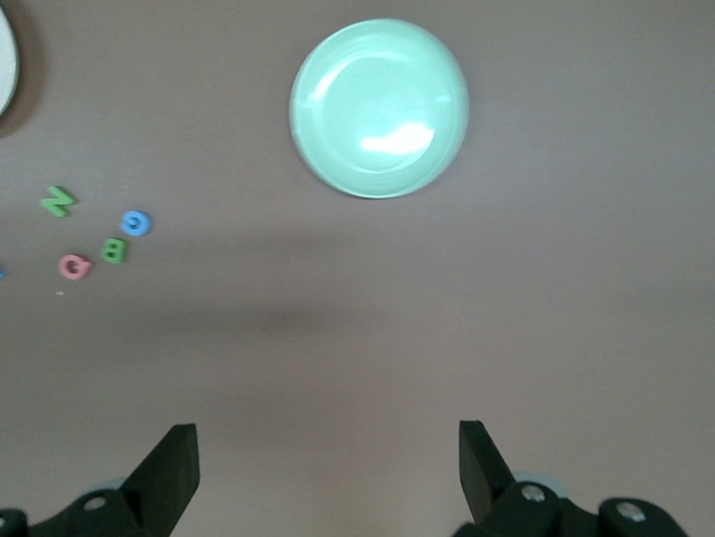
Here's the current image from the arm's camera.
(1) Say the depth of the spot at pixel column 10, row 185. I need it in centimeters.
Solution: 56.4
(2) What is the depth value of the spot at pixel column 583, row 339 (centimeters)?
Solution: 56.8
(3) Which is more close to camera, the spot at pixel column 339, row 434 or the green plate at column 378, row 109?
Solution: green plate at column 378, row 109
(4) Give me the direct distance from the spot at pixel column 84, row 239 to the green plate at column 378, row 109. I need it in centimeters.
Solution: 41.2
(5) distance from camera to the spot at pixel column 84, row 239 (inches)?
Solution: 22.5
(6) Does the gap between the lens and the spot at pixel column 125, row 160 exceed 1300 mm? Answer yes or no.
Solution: no
